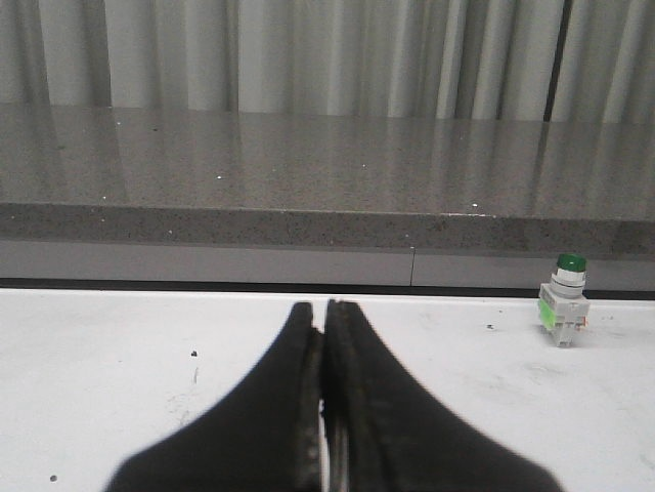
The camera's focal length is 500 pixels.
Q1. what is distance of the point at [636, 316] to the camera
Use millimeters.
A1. The point at [636, 316] sits about 520mm away.

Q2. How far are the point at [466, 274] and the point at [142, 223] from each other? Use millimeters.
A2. roughly 344mm

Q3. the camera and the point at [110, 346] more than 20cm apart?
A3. yes

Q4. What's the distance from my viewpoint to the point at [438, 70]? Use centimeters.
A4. Somewhere near 109.3cm.

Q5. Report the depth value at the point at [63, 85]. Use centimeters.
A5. 106.5cm from the camera.

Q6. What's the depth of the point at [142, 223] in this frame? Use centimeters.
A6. 51.2cm.

